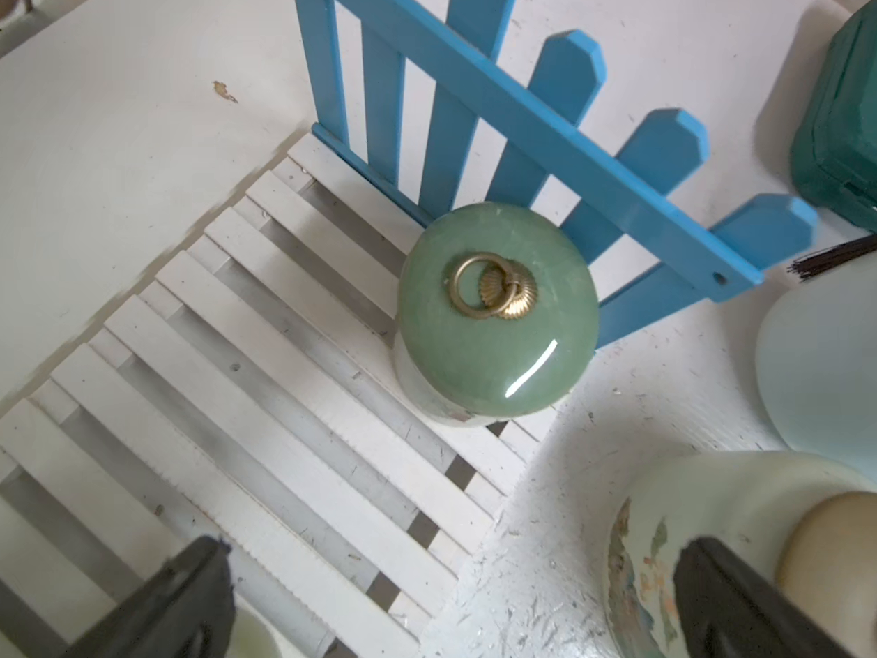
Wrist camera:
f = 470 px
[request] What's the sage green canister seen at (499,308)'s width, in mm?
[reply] 76
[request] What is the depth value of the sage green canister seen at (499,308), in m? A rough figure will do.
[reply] 0.16
